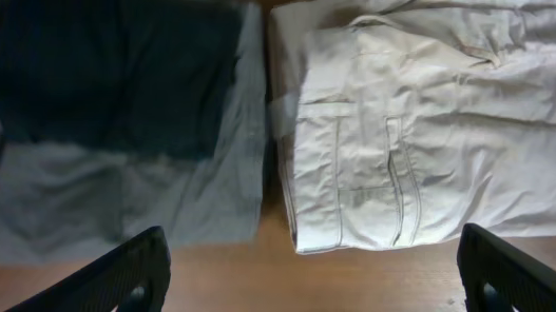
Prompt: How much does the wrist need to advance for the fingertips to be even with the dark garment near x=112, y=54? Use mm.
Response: 188 millimetres

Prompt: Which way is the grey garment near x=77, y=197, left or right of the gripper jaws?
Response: Left

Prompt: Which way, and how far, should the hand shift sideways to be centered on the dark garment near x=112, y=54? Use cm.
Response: Left by 15.7 centimetres

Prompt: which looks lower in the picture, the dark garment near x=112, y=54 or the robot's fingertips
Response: The robot's fingertips

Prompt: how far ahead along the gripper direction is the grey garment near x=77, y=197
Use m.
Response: 0.156 metres

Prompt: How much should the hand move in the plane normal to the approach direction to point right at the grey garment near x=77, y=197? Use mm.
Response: Left by 199 millimetres / down by 109 millimetres

